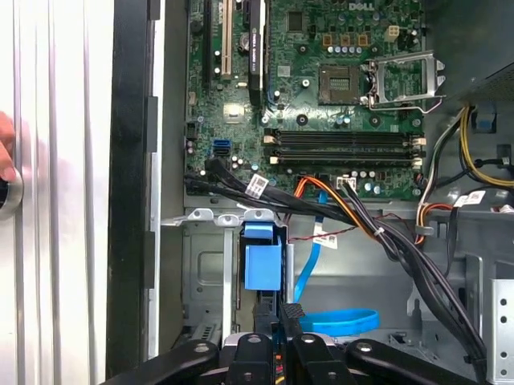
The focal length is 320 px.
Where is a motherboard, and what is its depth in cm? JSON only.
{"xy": [293, 79], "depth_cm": 33.4}
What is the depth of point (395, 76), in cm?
33.1
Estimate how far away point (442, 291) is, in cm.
24.3
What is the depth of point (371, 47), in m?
0.333
